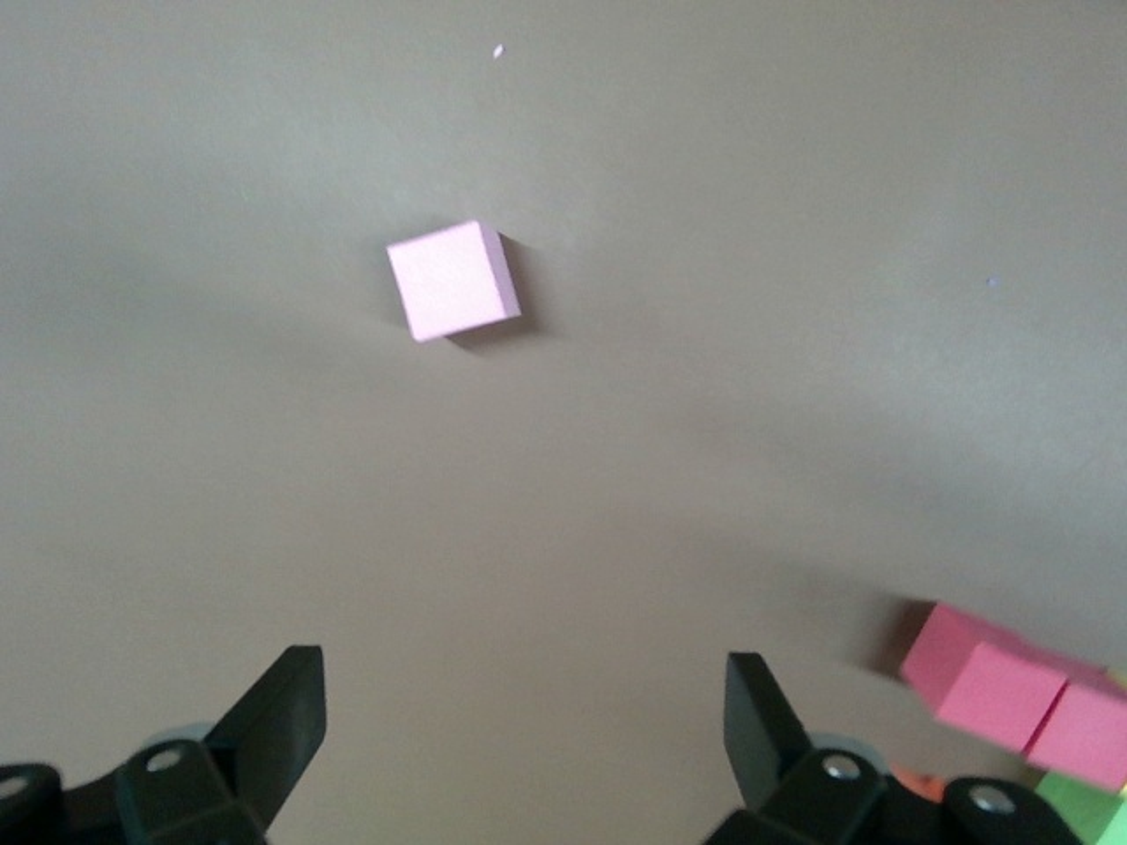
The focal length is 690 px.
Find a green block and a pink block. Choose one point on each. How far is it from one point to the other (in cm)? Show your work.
Green block: at (1094, 810), depth ≈ 45.9 cm
Pink block: at (451, 271), depth ≈ 41.8 cm
Difference across the image ≈ 55.4 cm
Depth difference = 45.9 - 41.8 = 4.1 cm
Distance = sqrt(difference across the image^2 + depth difference^2) = sqrt(55.4^2 + 4.1^2) = 55.6 cm
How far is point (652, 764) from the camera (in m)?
0.53
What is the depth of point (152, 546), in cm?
54.6
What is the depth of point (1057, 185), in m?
0.43
